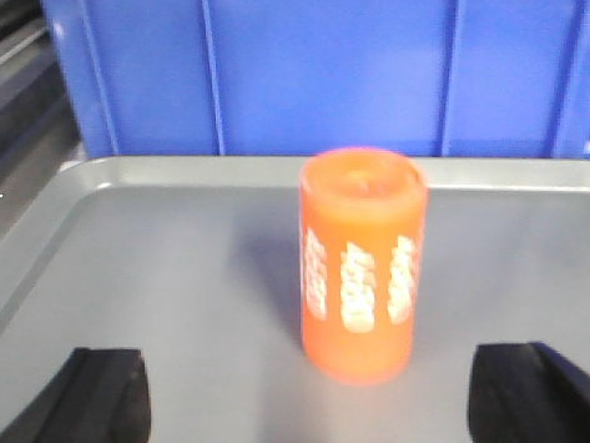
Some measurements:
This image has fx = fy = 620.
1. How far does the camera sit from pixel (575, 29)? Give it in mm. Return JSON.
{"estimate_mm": 339}
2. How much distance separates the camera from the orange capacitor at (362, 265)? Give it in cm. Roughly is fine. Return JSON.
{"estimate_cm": 21}
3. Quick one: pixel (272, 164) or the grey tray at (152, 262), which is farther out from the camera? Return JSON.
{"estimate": "pixel (272, 164)"}
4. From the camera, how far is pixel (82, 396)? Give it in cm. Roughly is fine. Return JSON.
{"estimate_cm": 9}
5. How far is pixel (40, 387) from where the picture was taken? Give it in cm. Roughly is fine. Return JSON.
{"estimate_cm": 26}
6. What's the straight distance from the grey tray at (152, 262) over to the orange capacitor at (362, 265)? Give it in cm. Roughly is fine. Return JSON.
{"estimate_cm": 15}
